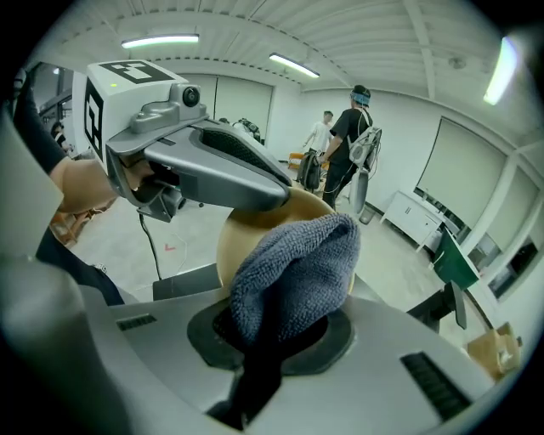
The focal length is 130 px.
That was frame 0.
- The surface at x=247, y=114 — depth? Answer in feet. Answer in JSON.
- {"estimate_ft": 10.9}
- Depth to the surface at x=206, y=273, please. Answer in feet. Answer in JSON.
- {"estimate_ft": 0.9}
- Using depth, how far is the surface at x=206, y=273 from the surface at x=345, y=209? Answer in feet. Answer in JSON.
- {"estimate_ft": 8.9}
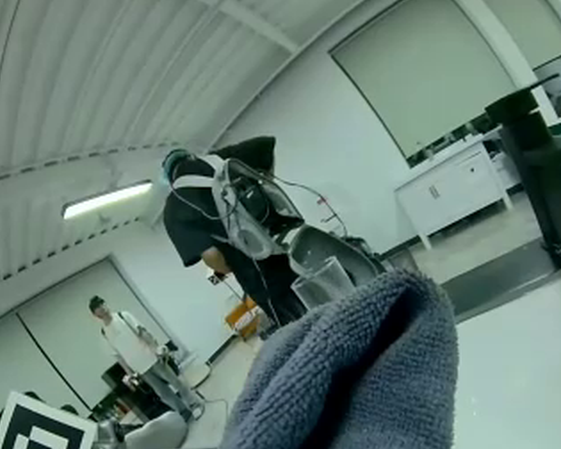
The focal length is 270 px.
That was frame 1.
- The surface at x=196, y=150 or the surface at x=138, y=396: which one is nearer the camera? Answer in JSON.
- {"estimate": "surface at x=138, y=396"}
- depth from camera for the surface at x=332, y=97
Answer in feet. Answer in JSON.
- {"estimate_ft": 10.8}
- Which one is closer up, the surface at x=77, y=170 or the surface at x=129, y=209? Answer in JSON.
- {"estimate": "surface at x=77, y=170"}
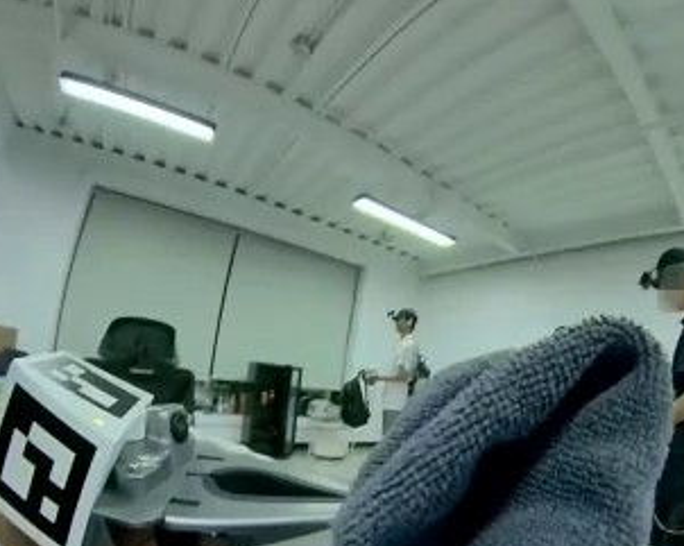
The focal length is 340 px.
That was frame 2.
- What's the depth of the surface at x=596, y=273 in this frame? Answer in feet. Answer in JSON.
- {"estimate_ft": 9.6}
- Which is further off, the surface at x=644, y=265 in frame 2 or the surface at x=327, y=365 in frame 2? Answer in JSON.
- {"estimate": "surface at x=327, y=365 in frame 2"}
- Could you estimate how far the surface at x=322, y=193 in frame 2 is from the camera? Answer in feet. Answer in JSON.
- {"estimate_ft": 12.9}
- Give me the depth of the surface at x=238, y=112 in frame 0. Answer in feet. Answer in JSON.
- {"estimate_ft": 10.4}
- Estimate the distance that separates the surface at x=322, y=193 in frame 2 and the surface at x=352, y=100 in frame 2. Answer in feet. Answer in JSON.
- {"estimate_ft": 5.1}
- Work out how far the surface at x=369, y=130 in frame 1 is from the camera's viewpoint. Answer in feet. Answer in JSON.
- {"estimate_ft": 10.5}
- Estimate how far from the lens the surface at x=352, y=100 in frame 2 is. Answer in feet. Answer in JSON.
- {"estimate_ft": 8.0}
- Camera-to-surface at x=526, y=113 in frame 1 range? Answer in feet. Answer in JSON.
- {"estimate_ft": 0.7}
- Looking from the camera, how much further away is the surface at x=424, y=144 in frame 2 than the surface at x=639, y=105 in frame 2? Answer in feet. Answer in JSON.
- {"estimate_ft": 4.2}
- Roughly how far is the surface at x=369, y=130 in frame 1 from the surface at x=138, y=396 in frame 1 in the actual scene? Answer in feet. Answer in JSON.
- {"estimate_ft": 14.9}
